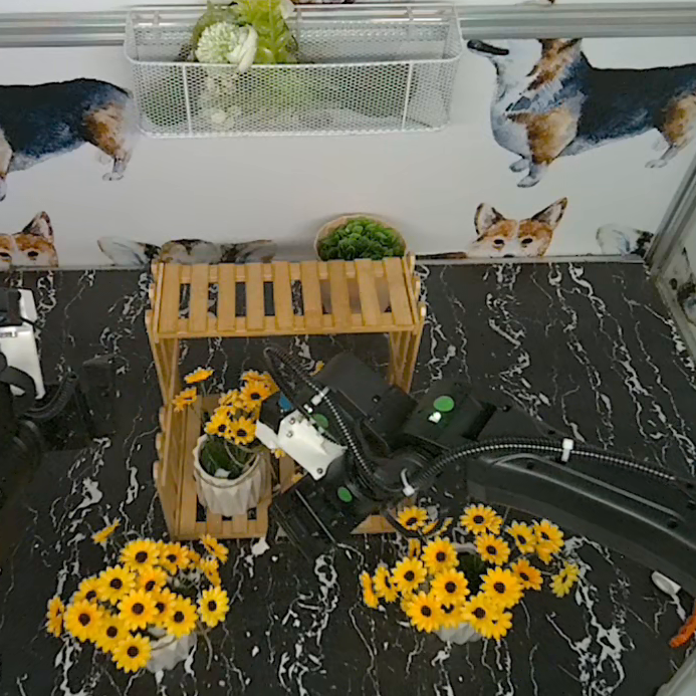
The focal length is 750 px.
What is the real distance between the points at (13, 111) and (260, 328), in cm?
52.9
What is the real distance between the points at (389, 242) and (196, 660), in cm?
63.0
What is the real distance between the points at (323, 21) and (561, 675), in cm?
81.3
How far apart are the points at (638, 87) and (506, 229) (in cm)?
28.7
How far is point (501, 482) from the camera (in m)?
0.532
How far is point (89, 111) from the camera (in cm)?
105.5
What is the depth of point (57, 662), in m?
0.847
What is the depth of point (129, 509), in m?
0.971
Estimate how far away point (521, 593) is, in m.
0.759
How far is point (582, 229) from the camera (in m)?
1.254
